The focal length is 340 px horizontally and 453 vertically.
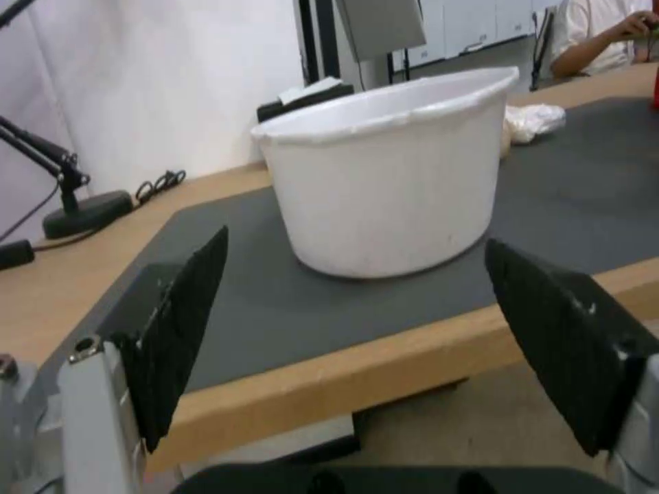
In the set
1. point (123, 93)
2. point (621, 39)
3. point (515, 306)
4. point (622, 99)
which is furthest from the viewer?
point (621, 39)

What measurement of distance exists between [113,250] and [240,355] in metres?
0.341

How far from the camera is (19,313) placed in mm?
353

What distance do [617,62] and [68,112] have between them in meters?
2.223

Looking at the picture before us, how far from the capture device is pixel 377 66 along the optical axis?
2.720 metres

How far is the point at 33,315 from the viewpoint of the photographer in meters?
0.342

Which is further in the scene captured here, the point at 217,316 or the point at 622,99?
the point at 622,99

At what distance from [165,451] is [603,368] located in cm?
20.8

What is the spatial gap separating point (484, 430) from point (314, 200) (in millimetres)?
1077

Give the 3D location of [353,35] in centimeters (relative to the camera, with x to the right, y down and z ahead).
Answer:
(14.1, -91.4, 192.3)

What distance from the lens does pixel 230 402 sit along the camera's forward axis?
0.197 meters

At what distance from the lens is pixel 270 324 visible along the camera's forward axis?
24.5cm

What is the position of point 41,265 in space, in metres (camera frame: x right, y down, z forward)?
(-0.413, 0.022, 0.474)

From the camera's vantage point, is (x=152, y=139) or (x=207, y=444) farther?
(x=152, y=139)

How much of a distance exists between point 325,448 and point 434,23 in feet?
8.768

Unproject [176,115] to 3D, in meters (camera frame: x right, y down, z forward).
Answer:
(-0.354, -0.227, 0.769)

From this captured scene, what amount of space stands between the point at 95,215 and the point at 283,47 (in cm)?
46.5

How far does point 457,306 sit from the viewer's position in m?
0.219

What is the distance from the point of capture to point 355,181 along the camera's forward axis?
224 millimetres

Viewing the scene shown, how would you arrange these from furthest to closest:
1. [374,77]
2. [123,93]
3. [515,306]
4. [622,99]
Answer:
1. [374,77]
2. [123,93]
3. [622,99]
4. [515,306]

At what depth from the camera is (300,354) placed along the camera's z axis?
0.214 m

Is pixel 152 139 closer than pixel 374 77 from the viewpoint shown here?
Yes

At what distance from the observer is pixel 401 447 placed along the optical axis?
1.067 metres
